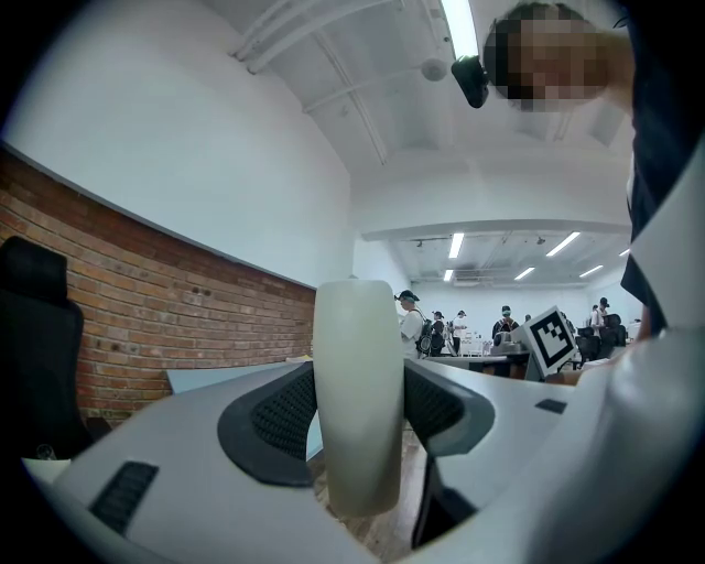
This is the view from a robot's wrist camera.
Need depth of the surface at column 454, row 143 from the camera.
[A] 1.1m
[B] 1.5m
[B] 1.5m
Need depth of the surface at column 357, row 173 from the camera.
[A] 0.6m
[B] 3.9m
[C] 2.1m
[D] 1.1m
[C] 2.1m
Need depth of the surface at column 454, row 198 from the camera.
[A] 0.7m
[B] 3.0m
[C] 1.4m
[C] 1.4m
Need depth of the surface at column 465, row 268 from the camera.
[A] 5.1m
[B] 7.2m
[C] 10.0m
[A] 5.1m
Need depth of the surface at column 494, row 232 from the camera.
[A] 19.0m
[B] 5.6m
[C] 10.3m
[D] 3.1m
[D] 3.1m
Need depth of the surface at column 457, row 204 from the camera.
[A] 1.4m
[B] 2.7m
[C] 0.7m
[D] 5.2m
[A] 1.4m
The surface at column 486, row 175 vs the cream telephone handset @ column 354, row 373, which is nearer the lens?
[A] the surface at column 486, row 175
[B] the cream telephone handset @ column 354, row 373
[B] the cream telephone handset @ column 354, row 373
